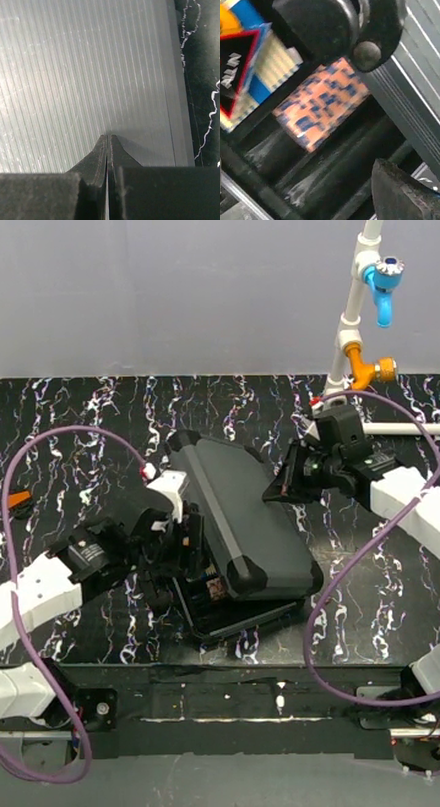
- At what distance from the camera does the orange chip roll located at column 320, row 102 appear?
- Roughly 0.246 m from the viewpoint.
- i need the depth for the spot at column 291, row 135
- Looks like 0.256 m.
- Can you tell if the spot at column 312, row 204 is more than 0.1 m away from the camera?
- yes
- Can you tell me which is farther away, the spot at column 405, row 154 or the spot at column 272, row 122?
- I think the spot at column 405, row 154.
- How far is the spot at column 241, row 19 from where the picture was taken?
- Depth: 0.227 m.
- What's the straight distance from the orange chip roll located at column 320, row 102 over to the spot at column 267, row 210?
- Estimated: 0.079 m.
